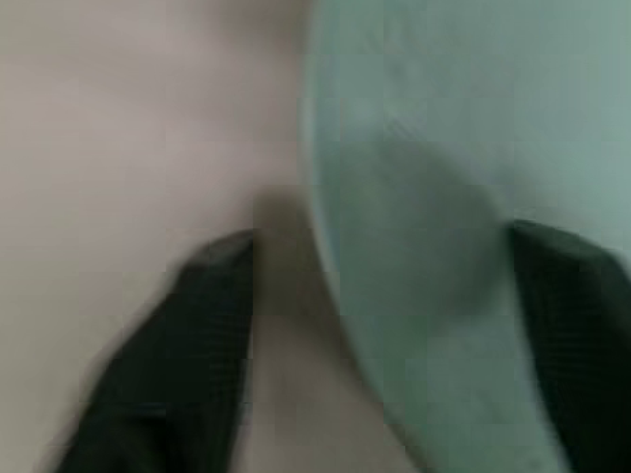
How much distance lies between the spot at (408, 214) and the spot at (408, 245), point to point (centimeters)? 0.6 centimeters
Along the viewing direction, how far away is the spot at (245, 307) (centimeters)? 8.3 centimeters
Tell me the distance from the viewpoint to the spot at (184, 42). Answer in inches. 4.4 inches
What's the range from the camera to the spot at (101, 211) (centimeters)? 10.8 centimeters
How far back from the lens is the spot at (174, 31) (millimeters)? 112 millimeters
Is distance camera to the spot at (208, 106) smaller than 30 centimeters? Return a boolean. true
